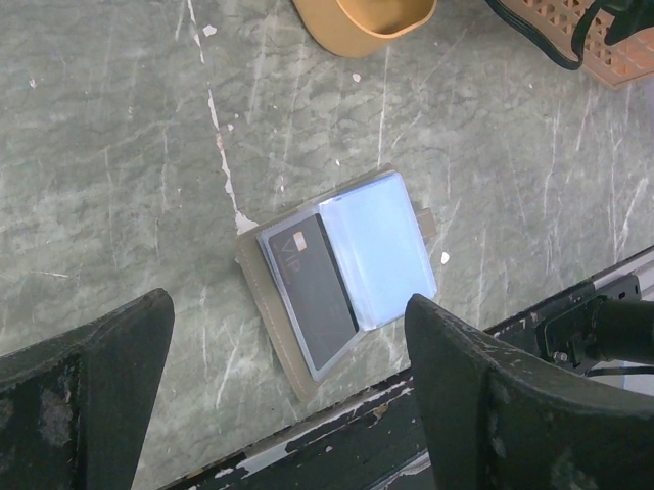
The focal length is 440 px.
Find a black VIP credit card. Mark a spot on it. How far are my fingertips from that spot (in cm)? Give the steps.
Where the fingertips would meet: pixel (287, 299), depth ≈ 14.9 cm
Black VIP credit card: pixel (320, 305), depth ≈ 26.1 cm
Ahead = object depth − fingertip depth = 26.1 − 14.9 = 11.2 cm
Right of the fingertips ≈ 1.5 cm
Down from the fingertips ≈ 1.7 cm
Straight-line distance = √(ahead² + right² + down²) = √(11.2² + 1.5² + 1.7²) = 11.4 cm
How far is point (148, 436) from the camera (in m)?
0.242
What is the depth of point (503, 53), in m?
0.420
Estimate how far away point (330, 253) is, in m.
0.283
